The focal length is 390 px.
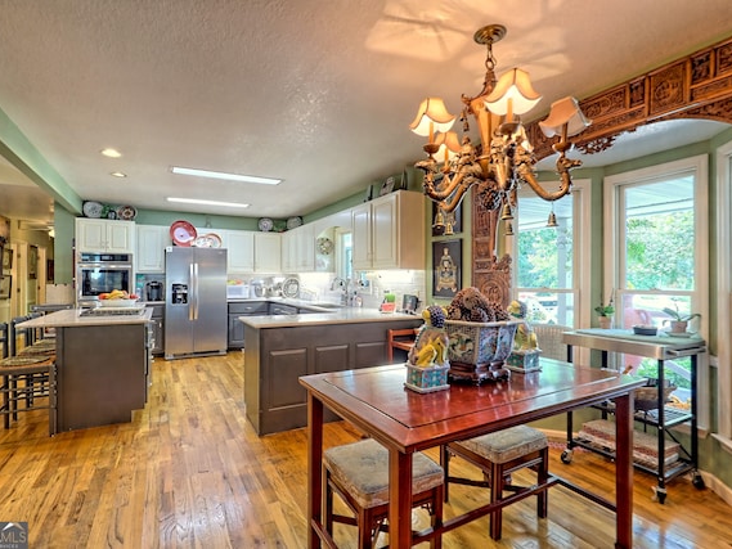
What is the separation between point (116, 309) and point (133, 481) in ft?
7.21

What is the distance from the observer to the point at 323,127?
298 cm

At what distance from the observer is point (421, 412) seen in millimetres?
1334

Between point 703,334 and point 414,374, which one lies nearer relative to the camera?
point 414,374

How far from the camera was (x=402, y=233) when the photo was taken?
3966 mm

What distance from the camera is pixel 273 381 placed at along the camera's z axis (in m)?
3.27

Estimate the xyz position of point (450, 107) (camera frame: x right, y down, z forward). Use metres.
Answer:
(0.57, -1.12, 2.60)

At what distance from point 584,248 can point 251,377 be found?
3.01 m

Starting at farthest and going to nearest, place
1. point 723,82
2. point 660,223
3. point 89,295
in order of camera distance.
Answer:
point 89,295
point 660,223
point 723,82

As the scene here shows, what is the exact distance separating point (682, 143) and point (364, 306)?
363cm

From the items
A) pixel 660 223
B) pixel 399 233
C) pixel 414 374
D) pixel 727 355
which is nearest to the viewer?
pixel 414 374

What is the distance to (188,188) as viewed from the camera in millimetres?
4956

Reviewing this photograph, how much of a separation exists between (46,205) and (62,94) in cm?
477

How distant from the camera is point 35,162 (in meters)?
3.39

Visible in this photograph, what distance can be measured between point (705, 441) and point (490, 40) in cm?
275

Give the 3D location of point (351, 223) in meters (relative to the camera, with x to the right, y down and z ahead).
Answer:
(-0.18, -0.65, 4.86)

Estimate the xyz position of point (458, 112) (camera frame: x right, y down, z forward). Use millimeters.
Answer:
(643, -1131, 2701)

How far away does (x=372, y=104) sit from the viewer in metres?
2.57

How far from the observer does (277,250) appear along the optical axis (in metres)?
7.37

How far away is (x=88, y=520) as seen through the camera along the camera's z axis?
6.62ft

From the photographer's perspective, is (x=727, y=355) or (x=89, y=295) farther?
(x=89, y=295)

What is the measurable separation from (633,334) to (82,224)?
22.4 ft

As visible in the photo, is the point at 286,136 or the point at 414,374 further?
the point at 286,136
